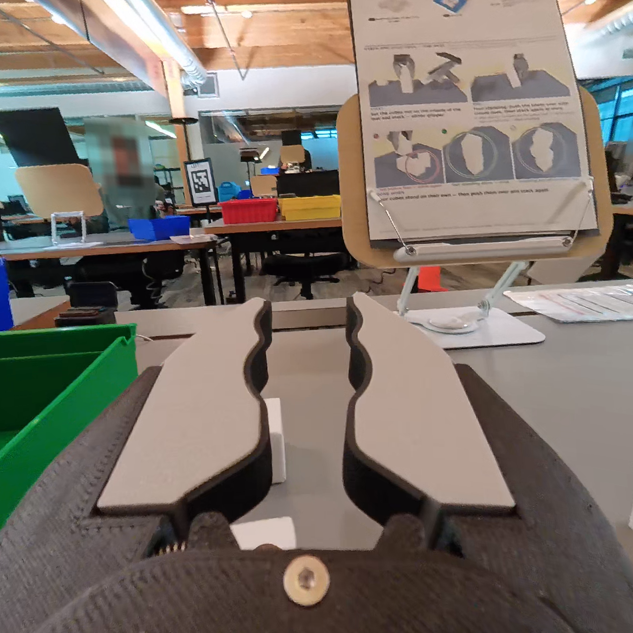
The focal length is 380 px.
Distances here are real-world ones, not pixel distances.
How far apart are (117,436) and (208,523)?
2.8cm

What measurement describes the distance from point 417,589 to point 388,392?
0.133 feet

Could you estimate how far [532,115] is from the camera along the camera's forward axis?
49.2 cm

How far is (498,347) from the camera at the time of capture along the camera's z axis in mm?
519

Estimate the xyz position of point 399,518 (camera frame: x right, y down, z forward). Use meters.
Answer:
(0.013, 0.032, 0.060)

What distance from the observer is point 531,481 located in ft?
0.22

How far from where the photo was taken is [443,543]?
63 mm

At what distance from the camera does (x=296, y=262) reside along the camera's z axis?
2.25 m

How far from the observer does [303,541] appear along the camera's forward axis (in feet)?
0.80

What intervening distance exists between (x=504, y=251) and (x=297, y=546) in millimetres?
402

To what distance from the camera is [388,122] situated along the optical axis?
1.608 ft

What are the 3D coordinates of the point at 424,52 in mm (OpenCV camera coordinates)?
(144, -352, 513)

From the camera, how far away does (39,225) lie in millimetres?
3461

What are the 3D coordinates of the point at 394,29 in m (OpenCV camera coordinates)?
(0.106, -0.388, 0.521)

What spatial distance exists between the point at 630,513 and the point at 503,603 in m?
0.30

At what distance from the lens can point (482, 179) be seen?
0.48 meters
